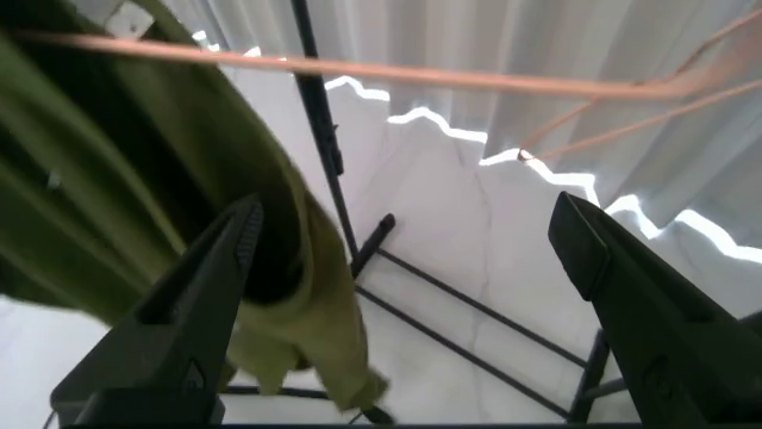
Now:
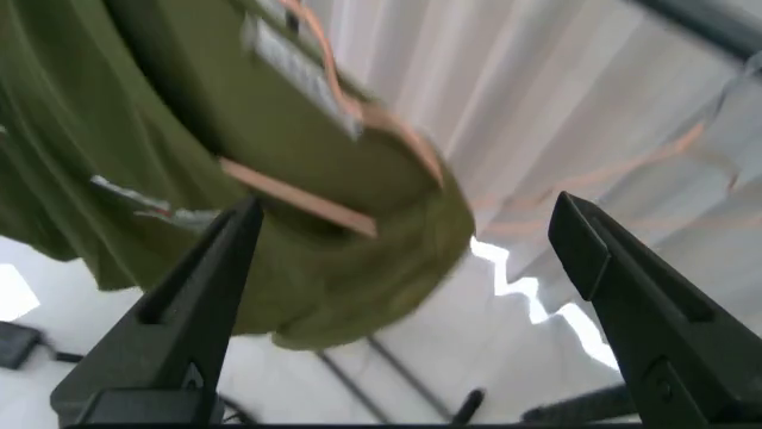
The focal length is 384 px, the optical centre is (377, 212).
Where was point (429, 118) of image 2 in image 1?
[465, 56]
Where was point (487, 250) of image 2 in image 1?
[569, 178]
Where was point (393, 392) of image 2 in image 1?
[512, 353]
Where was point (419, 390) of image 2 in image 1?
[540, 344]
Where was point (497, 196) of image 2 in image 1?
[566, 114]
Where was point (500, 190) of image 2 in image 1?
[569, 106]
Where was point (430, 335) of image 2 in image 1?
[534, 284]
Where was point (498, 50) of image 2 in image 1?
out of view
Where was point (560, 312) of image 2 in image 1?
[678, 220]
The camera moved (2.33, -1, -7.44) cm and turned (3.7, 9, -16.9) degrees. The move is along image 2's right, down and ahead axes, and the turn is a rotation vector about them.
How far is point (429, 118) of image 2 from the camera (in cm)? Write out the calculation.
In image 1: (465, 56)
Lens distortion: small
With the camera's turn undone = (465, 56) rotated by (-3.7, -9, 16.9) degrees = (438, 110)
Parallax in x = 438 - 429 = 9 px, too small to triangulate
Depth ≈ 132.5 cm
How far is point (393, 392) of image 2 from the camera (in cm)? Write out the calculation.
In image 1: (512, 353)
Lens distortion: small
With the camera's turn undone = (512, 353) rotated by (-3.7, -9, 16.9) degrees = (402, 401)
Parallax in x = 402 - 393 = 9 px, too small to triangulate
Depth ≈ 113.7 cm
